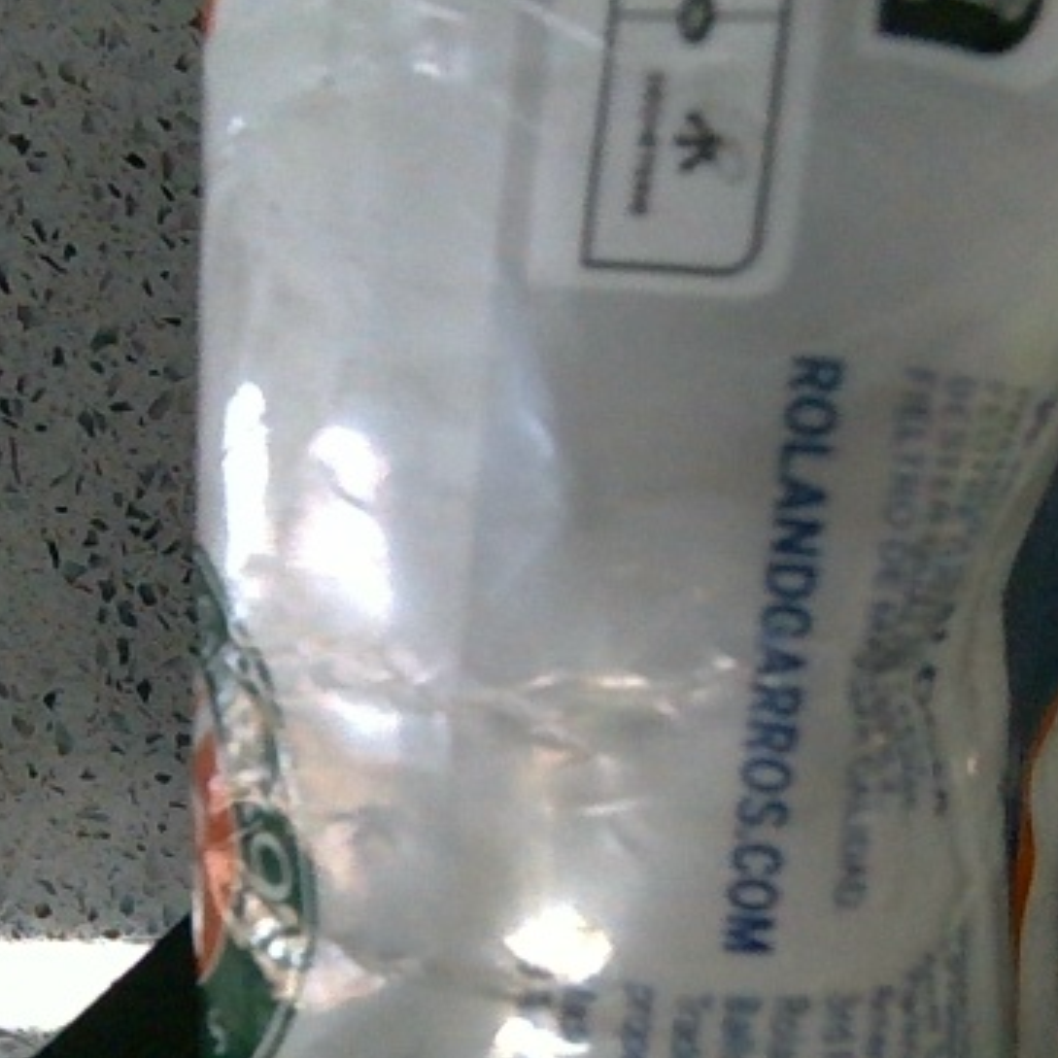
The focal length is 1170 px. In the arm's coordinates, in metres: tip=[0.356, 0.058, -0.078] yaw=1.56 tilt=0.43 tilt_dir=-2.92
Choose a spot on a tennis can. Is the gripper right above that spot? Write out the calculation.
Tennis can: at (607, 596)
Spot straight below the gripper: (669, 839)
Offset right in the image ~ -0.003 m
Offset up in the image ~ 0.025 m
Image right, in the arm's axes = (cos(yaw), sin(yaw)) = (cos(1.56), sin(1.56)) = (0.011, 1.000)
Image up, in the arm's axes = (-sin(yaw), cos(yaw)) = (-1.000, 0.011)
Move = offset right * image right + offset up * image up = -0.003 * (0.011, 1.000) + 0.025 * (-1.000, 0.011) = (-0.025, -0.003) m
New position = tip + move = (0.356, 0.058) + (-0.025, -0.003) = (0.331, 0.055) m
Length of the move = sqrt((-0.025)**2 + (-0.003)**2) = 0.025 m
Lined up (within 0.02 m)? 0.025 >= 0.02, so no
